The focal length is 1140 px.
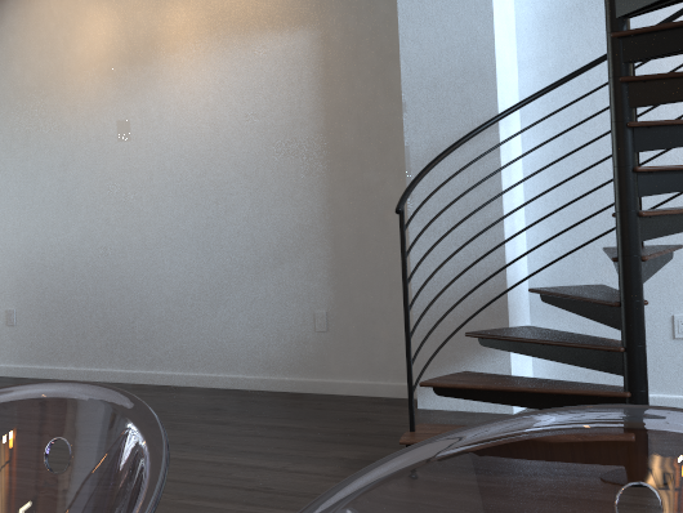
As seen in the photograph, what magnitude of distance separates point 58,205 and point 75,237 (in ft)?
0.96

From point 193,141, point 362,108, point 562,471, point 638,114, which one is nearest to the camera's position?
point 562,471

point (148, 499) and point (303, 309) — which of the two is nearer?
point (148, 499)

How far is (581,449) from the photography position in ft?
3.19

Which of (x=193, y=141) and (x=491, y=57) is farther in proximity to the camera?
(x=193, y=141)

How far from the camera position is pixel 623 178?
475cm

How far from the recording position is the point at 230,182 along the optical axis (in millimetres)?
7709

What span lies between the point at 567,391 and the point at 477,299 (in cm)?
160

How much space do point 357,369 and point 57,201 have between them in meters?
2.83

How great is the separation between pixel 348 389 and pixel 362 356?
24 cm

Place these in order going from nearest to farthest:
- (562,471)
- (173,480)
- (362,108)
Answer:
1. (562,471)
2. (173,480)
3. (362,108)

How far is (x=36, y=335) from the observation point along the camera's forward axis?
8.77 m

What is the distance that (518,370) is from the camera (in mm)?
6479

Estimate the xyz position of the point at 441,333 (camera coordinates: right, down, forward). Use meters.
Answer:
(0.57, 0.44, 6.61)

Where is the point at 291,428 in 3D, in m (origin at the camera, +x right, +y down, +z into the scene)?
(-0.27, 0.94, 6.29)

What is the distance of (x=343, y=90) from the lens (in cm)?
720

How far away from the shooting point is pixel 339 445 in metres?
5.79

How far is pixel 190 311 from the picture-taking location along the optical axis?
7960 millimetres

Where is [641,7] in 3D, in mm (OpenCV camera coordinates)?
(1196, -996, 4554)

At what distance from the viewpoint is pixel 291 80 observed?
7397 mm

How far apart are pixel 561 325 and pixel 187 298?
2.72 m

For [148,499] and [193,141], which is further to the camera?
[193,141]

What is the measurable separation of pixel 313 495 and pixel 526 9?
3.18m
